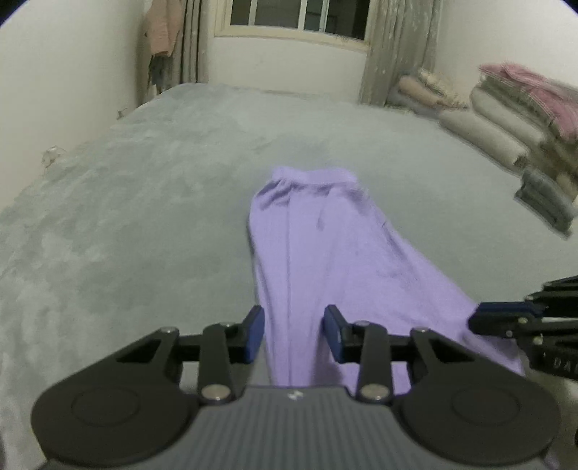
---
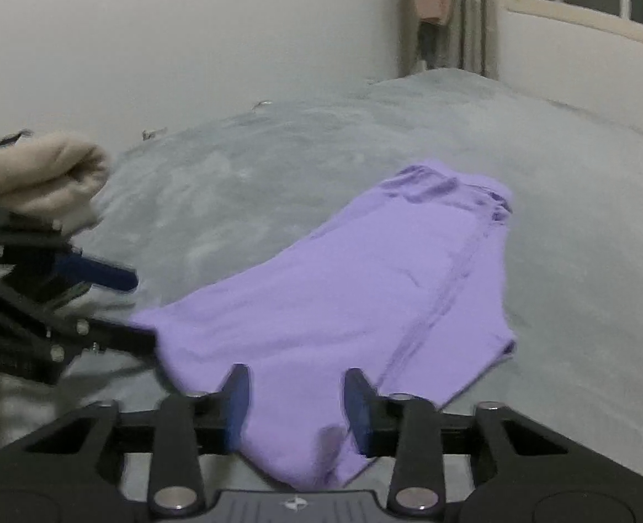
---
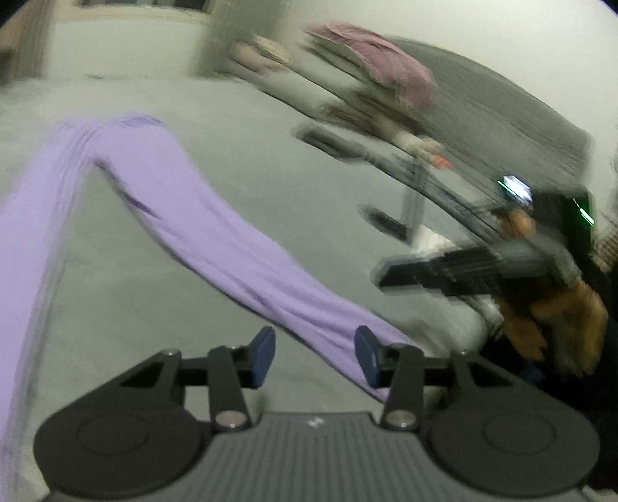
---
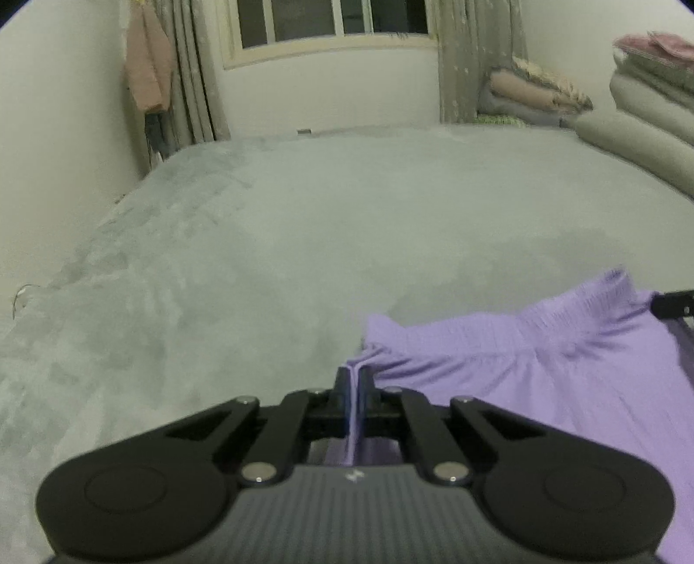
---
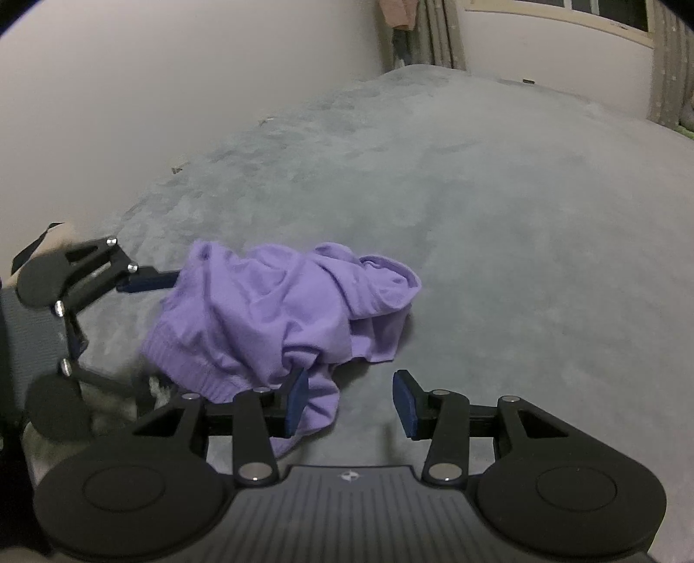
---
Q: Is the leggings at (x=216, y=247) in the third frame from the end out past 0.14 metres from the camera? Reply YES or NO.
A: YES.
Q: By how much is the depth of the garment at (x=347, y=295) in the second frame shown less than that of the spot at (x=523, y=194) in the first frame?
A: 0.254 metres.
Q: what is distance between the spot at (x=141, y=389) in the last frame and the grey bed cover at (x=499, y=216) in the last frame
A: 0.365 metres.
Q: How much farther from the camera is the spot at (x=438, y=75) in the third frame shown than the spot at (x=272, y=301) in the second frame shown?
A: 1.049 metres.
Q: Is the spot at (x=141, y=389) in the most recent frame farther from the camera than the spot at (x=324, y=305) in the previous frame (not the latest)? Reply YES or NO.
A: NO.
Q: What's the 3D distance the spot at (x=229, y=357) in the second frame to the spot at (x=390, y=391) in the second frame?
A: 0.093 metres.
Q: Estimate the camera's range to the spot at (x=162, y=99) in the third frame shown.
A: 0.721 metres.
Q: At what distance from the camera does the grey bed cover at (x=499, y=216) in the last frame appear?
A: 0.320 metres.
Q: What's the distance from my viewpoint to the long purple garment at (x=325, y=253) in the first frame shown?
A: 0.236 metres.
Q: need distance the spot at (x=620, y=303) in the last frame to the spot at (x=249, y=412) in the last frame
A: 0.303 metres.
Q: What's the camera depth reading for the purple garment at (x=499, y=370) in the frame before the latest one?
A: 0.153 metres.
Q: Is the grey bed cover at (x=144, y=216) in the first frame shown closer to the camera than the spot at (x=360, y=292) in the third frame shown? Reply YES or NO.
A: YES.
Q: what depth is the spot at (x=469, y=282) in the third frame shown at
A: 0.191 metres.
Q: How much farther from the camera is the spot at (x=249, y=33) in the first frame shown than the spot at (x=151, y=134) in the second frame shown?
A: 0.449 metres.
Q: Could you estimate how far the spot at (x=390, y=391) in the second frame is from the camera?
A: 0.204 metres.
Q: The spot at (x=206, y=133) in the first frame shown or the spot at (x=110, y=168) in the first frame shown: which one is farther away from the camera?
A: The spot at (x=206, y=133) in the first frame shown.
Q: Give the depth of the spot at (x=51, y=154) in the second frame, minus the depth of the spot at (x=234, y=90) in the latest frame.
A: -0.964 metres.
